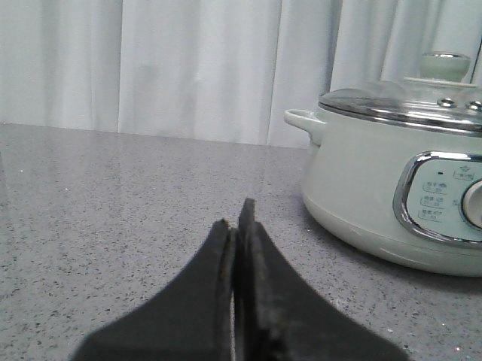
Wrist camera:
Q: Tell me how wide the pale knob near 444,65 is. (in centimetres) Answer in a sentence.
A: Width-wise, the pale knob near 444,65 comes in at 2.6 centimetres.
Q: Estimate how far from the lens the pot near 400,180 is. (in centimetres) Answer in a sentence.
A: The pot near 400,180 is at a depth of 30.3 centimetres.
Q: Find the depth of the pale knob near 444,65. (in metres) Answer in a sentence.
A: In this image, the depth of the pale knob near 444,65 is roughly 0.365 metres.
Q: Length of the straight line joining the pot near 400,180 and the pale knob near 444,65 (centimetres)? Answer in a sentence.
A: The distance from the pot near 400,180 to the pale knob near 444,65 is 14.4 centimetres.
